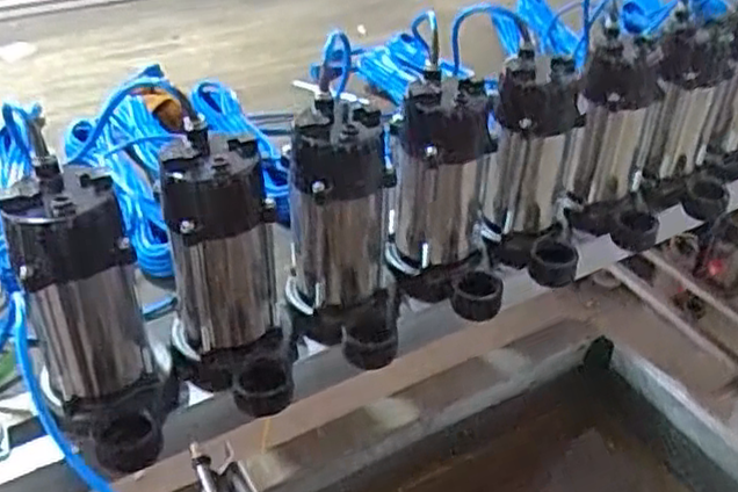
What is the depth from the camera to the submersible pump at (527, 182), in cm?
92.6
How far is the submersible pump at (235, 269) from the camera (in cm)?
74.4
